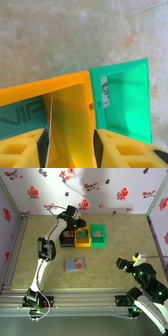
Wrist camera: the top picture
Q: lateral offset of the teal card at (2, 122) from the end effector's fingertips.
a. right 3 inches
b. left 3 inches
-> b.
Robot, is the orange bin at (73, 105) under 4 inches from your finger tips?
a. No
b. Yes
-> b.
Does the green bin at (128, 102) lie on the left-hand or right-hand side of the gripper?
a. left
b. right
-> b.
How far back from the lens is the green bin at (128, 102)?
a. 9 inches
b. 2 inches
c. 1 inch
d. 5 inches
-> a.
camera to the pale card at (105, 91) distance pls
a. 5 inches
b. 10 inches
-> b.
